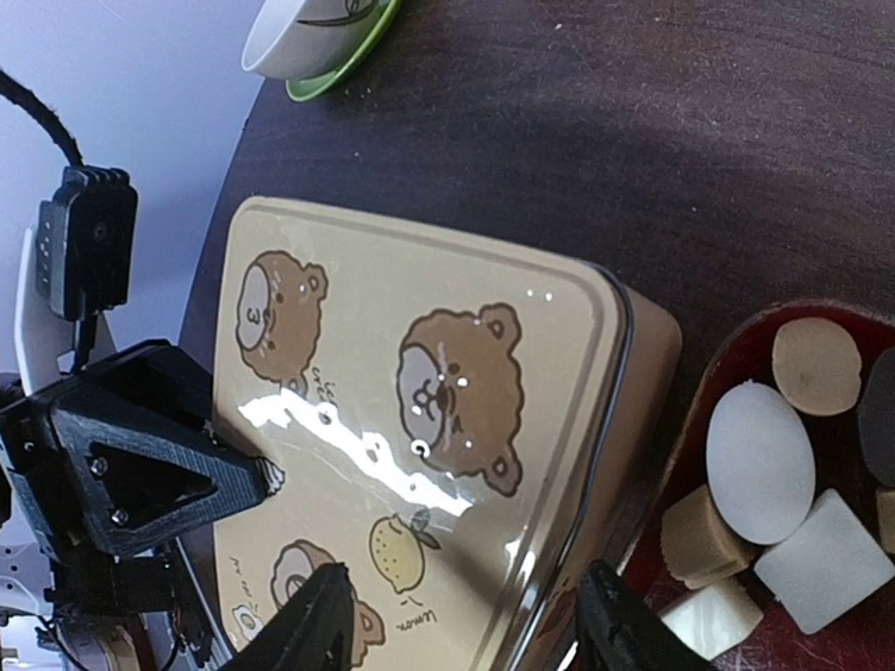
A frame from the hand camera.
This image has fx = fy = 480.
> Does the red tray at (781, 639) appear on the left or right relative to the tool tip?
right
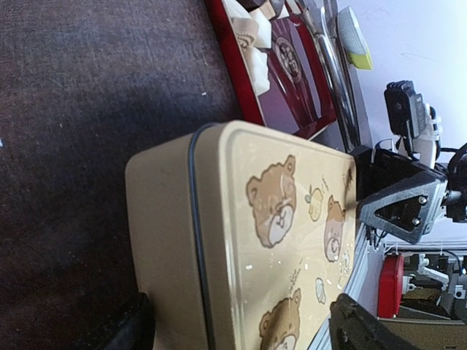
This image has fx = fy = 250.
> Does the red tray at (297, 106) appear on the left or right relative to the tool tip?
right
